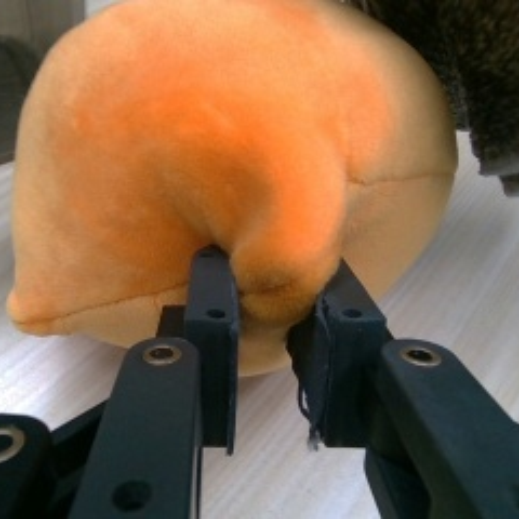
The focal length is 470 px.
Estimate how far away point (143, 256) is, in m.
0.113
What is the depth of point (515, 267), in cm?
23.2
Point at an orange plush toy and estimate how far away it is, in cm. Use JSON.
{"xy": [236, 124], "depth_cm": 9.0}
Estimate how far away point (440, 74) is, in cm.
14.3
